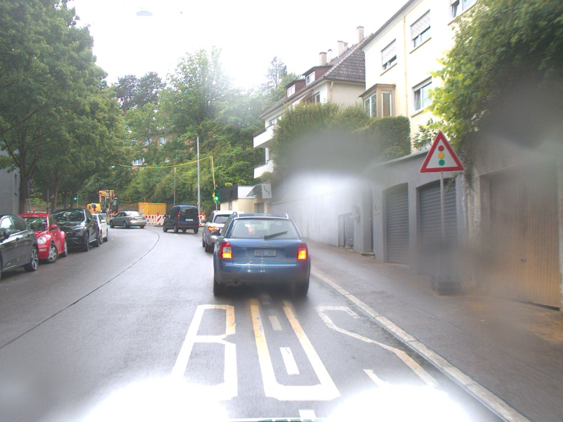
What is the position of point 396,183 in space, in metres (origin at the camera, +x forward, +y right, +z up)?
(15.24, 3.08, 0.70)

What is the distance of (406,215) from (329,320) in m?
7.76

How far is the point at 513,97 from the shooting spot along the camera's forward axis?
781cm

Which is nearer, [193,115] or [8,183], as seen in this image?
[8,183]

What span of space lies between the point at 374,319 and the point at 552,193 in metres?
3.25

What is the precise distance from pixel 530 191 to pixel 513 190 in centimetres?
60

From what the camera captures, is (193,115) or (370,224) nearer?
(370,224)

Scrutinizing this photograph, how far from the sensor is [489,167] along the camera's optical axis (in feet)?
33.1

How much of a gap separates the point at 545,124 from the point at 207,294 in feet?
20.1

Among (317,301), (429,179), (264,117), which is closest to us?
(317,301)

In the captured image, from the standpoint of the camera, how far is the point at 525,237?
9180 mm

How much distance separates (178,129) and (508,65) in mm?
66003

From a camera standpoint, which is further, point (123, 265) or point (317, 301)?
point (123, 265)

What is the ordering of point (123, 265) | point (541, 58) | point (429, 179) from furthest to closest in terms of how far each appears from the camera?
point (123, 265) → point (429, 179) → point (541, 58)

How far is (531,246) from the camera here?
354 inches

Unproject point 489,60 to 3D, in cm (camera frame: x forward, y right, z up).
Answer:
(773, 281, 194)

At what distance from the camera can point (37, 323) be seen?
7509 mm

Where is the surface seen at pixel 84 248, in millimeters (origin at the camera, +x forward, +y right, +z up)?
(21885, -7606, -1397)

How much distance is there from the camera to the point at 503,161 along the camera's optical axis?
909 centimetres

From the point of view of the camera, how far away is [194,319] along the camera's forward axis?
7.85 metres

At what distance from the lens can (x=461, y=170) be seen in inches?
415

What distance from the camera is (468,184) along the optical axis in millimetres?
10912

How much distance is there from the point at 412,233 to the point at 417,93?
51.3 ft
